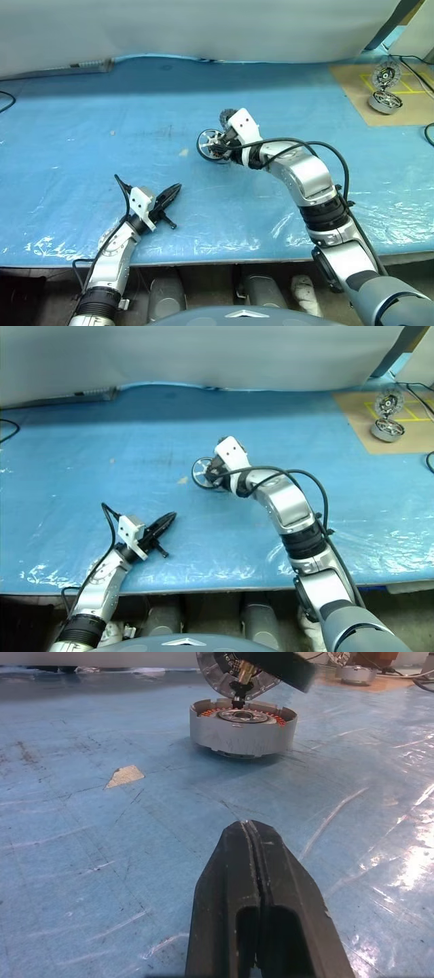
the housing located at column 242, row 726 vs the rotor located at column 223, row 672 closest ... The housing
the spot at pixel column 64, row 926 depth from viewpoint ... 9.5 cm
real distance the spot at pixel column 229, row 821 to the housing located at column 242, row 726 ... 8.6 cm
